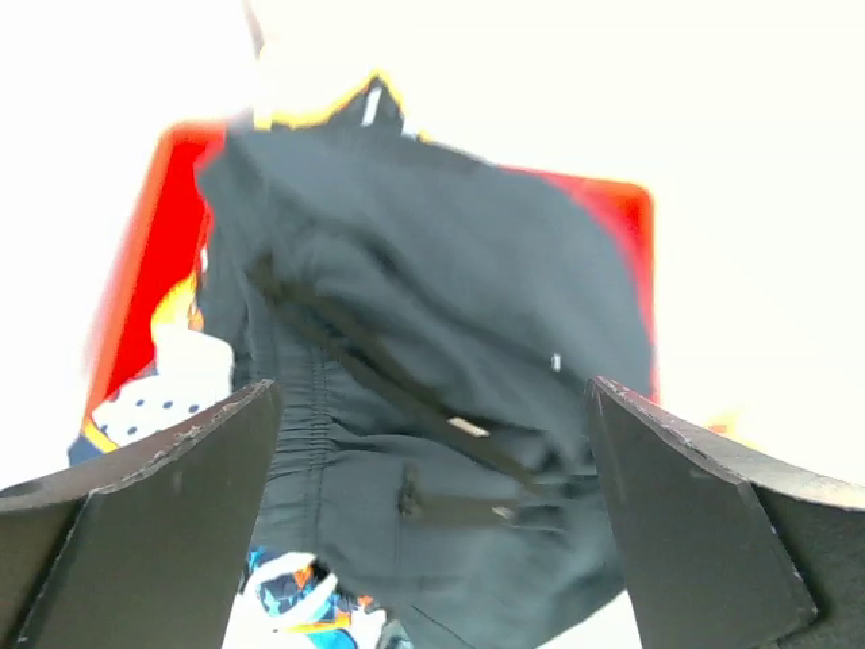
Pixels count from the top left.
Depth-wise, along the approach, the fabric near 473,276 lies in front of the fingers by 13.1 centimeters.
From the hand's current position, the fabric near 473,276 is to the right.
